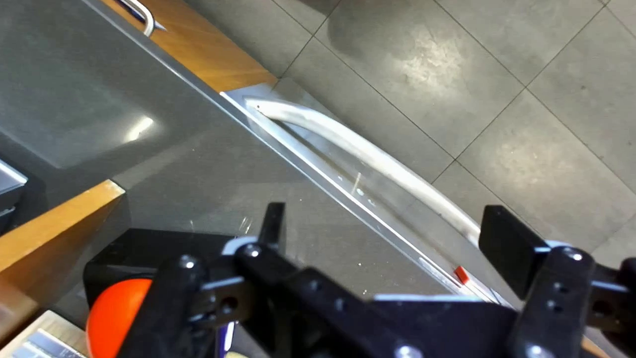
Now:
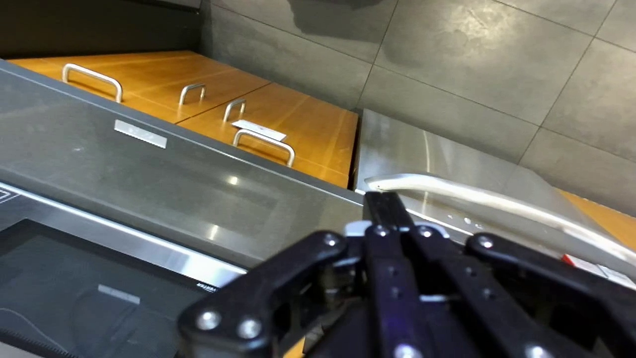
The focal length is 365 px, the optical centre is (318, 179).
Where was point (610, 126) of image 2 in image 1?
[515, 179]
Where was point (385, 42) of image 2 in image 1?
[332, 17]
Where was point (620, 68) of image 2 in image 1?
[538, 126]
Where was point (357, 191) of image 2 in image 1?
[225, 96]
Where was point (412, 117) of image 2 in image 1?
[337, 108]
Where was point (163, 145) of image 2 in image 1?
out of view
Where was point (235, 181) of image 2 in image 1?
out of view
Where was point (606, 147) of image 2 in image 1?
[506, 199]
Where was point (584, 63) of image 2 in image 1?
[510, 110]
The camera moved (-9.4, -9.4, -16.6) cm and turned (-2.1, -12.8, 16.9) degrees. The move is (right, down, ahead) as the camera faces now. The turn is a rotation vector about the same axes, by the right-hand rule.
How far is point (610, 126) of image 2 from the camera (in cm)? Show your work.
Match in image 1: (515, 179)
Lens distortion: small
Corrected for the turn = (515, 179) rotated by (2.1, 12.8, -16.9) degrees = (624, 84)
Shift in y = 84 - 126 = -42 px
Pixels from centre = 84 - 179 = -95 px
Depth = (focal length · move down - pixels from centre · move ahead) / shift = (365 · (-9.4) - (-95) · (-16.6)) / (-42) = (-3431 - 1577) / (-42) = -5008 / (-42) = 119.2 cm
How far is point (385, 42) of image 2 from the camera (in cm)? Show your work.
Match in image 1: (332, 17)
Lens distortion: small
Corrected for the turn = (332, 17) rotated by (2.1, 12.8, -16.9) degrees = (363, -12)
Shift in y = -12 - 42 = -54 px
Pixels from centre = -12 - 179 = -191 px
Depth = (focal length · move down - pixels from centre · move ahead) / shift = (365 · (-9.4) - (-191) · (-16.6)) / (-54) = (-3431 - 3170.6) / (-54) = -6601.6 / (-54) = 122.3 cm
